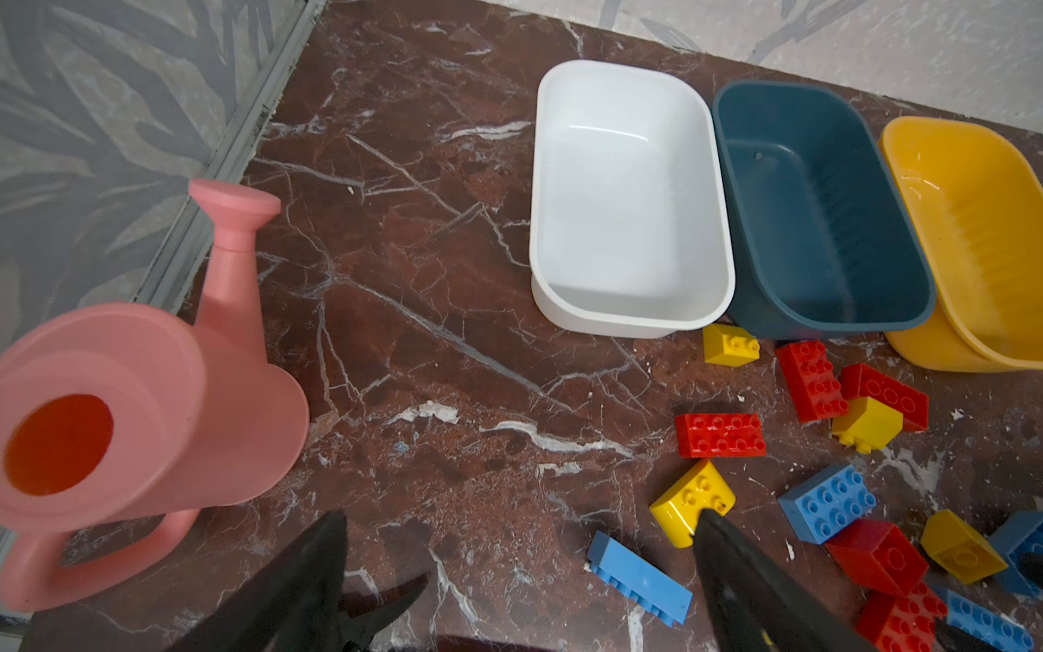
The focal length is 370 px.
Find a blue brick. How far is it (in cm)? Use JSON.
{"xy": [637, 579], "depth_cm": 24.4}
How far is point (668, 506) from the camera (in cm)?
27.6
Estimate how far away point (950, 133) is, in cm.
38.3
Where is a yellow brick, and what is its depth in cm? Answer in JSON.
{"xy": [691, 500], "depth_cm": 27.7}
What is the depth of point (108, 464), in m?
0.158
